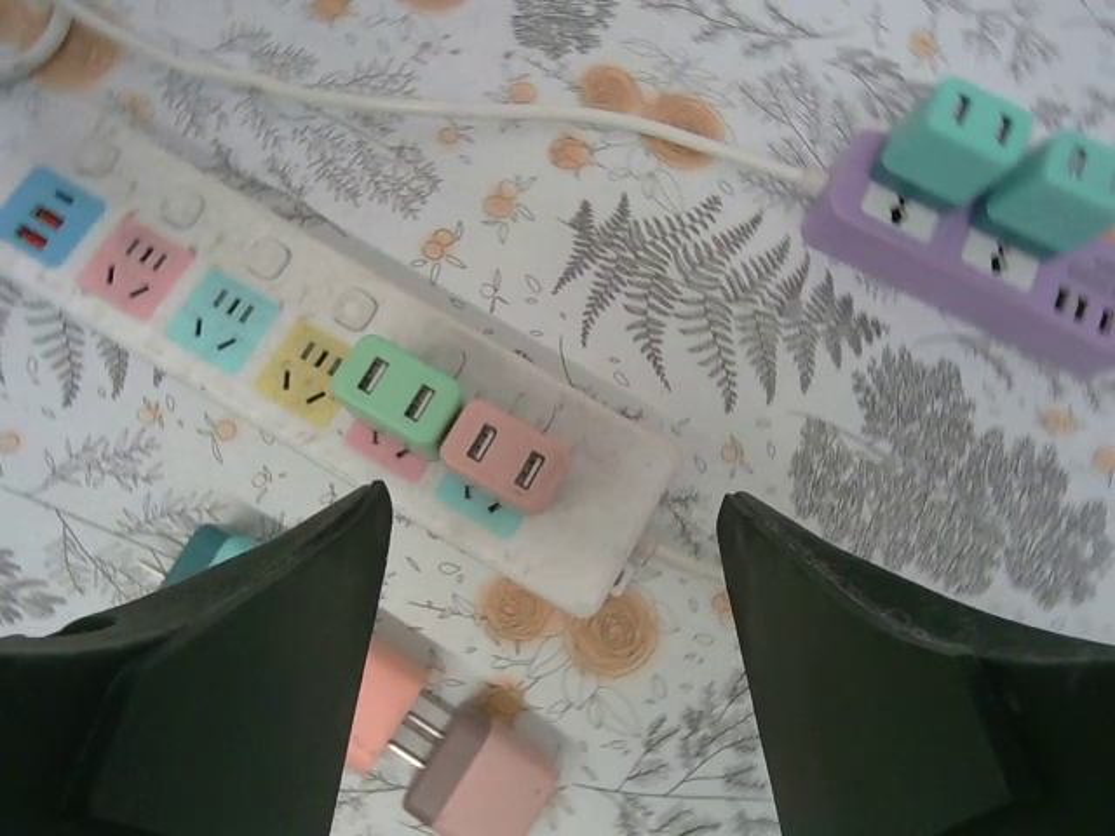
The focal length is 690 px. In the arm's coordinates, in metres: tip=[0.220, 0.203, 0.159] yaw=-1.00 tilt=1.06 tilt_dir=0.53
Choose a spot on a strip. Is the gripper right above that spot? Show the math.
Strip: at (600, 505)
Going straight down, the gripper lands at: (538, 524)
Gap right in the image: about 0.025 m
Gap up in the image: about 0.007 m
Image right, in the arm's axes = (cos(yaw), sin(yaw)) = (cos(-1.00), sin(-1.00)) = (0.540, -0.841)
Image up, in the arm's axes = (-sin(yaw), cos(yaw)) = (0.841, 0.540)
Move = gap right * image right + gap up * image up = 0.025 * (0.540, -0.841) + 0.007 * (0.841, 0.540) = (0.019, -0.017) m
New position = tip + move = (0.220, 0.203) + (0.019, -0.017) = (0.239, 0.186) m
Length of the move = sqrt(0.019^2 + (-0.017)^2) = 0.025 m
Lined up (within 0.02 m)? 0.025 >= 0.02, so no
